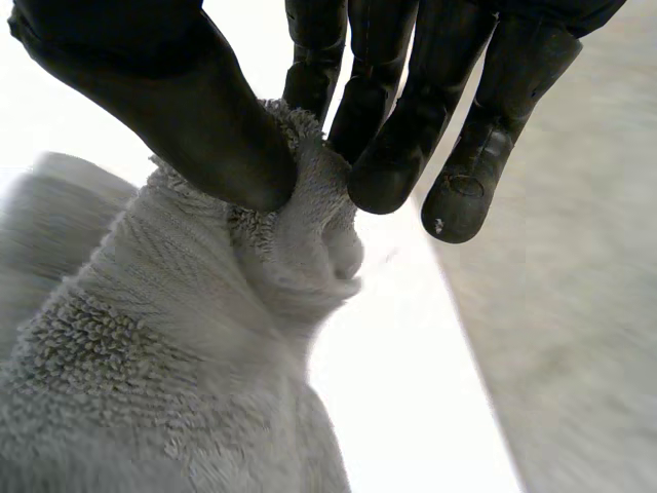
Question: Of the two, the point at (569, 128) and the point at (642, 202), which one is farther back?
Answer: The point at (569, 128).

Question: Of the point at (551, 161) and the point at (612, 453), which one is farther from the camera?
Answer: The point at (551, 161).

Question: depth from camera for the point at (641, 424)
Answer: 47.6 cm.

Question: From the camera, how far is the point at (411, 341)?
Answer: 49.0 cm.

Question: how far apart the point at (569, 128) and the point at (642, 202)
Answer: 15.8 cm.

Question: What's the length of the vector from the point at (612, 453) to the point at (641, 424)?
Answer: 4.9 cm.

